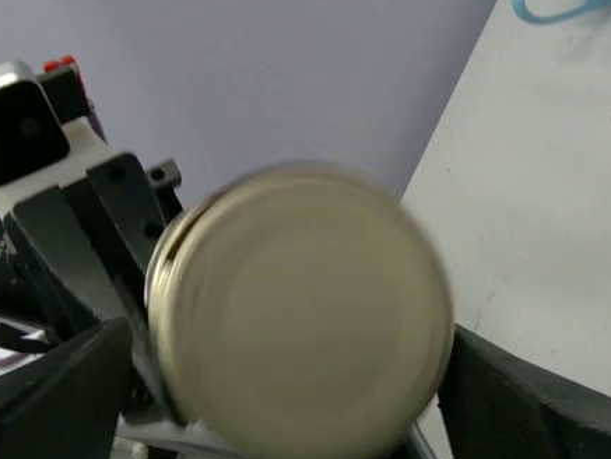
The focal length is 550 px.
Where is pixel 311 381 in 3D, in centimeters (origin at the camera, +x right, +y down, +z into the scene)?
(0.1, 3.1, 11.2)

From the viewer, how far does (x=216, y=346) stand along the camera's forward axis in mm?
110

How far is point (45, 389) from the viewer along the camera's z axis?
0.093 m

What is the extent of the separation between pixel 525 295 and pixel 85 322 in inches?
15.12

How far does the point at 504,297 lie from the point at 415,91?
0.356m

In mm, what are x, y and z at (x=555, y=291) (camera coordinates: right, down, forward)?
(198, 50, 441)

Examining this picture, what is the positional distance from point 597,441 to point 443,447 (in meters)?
0.472

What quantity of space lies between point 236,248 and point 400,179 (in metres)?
0.696

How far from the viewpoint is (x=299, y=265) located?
0.368ft

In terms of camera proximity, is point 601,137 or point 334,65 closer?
point 601,137

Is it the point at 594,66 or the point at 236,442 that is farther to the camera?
the point at 594,66

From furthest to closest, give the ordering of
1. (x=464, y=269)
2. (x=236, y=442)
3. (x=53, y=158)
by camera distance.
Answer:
(x=464, y=269), (x=53, y=158), (x=236, y=442)

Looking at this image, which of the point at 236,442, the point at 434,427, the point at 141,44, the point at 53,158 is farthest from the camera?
the point at 141,44

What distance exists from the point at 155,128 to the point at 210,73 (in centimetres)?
9.8

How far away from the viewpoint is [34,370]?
0.320ft

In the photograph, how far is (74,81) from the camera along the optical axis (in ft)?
0.768

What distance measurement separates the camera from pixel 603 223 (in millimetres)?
420

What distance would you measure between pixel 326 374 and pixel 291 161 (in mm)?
649

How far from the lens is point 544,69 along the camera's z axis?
21.73 inches

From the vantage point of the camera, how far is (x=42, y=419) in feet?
0.303

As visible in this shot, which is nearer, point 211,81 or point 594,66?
point 594,66

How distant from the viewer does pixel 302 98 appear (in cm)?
72.5

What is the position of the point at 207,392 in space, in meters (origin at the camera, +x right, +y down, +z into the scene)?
(-0.020, 0.033, 0.110)
